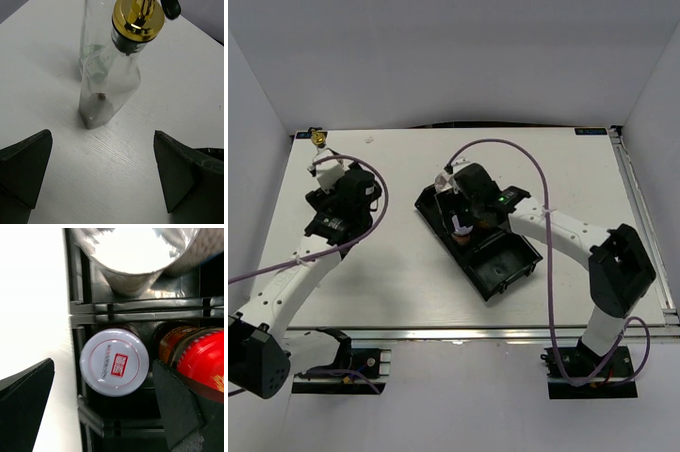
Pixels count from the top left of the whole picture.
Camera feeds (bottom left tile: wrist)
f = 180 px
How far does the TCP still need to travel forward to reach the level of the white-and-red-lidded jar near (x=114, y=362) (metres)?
0.007 metres
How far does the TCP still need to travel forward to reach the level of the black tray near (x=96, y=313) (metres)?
0.054 metres
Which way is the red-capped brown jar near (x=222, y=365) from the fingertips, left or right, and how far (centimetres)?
Right by 7.8 centimetres
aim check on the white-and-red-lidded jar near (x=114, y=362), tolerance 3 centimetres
Yes
